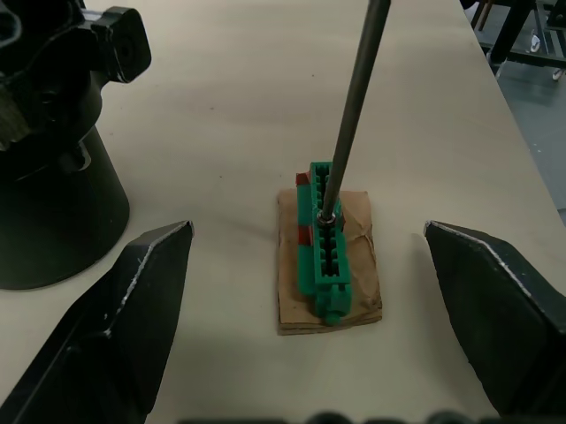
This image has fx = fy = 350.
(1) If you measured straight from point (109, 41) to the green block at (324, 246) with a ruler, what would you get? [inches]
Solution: around 3in
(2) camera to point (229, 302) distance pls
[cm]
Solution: around 9cm
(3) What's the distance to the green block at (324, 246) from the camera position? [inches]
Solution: around 4in
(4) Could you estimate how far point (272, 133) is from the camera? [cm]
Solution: around 14cm
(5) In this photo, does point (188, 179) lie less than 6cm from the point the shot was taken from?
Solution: no
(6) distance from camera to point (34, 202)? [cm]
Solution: around 8cm
